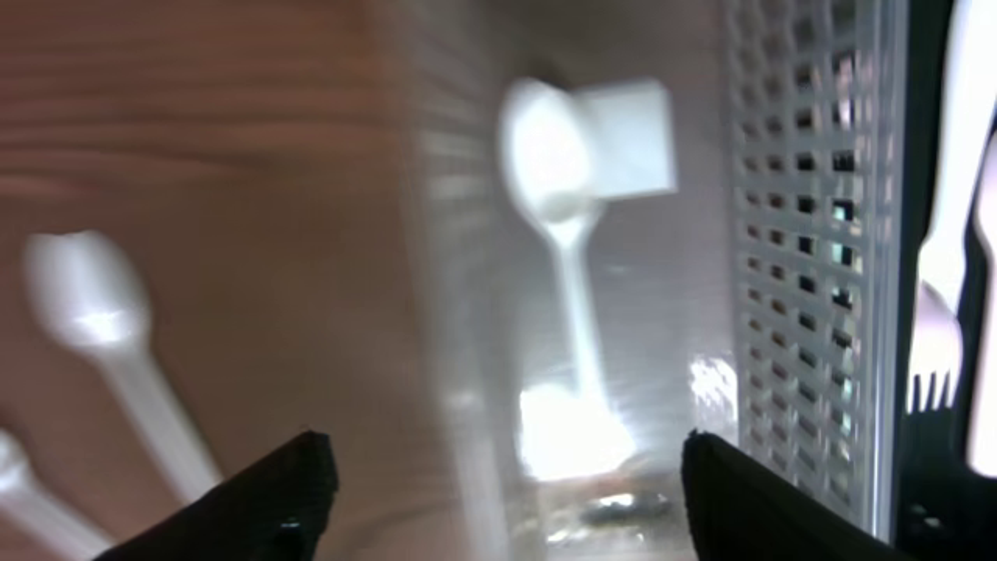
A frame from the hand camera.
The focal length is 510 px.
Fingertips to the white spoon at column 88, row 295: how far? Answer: 26.7 cm
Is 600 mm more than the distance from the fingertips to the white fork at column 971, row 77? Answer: yep
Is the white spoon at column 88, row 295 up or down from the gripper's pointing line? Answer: down
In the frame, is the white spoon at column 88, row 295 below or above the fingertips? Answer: above
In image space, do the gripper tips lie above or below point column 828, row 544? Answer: above
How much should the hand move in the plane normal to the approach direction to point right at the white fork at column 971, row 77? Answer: 18.7 cm to the right; 5.7 cm up
